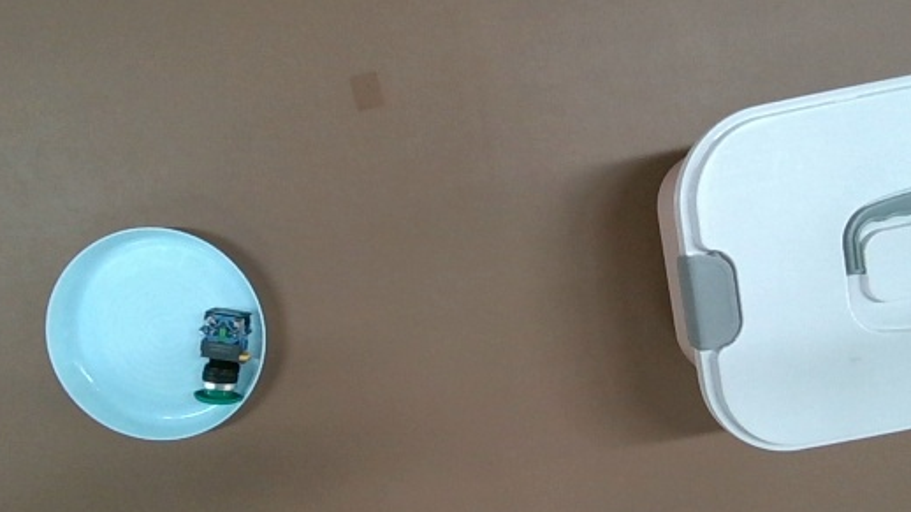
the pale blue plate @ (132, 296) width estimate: 7.2 inches
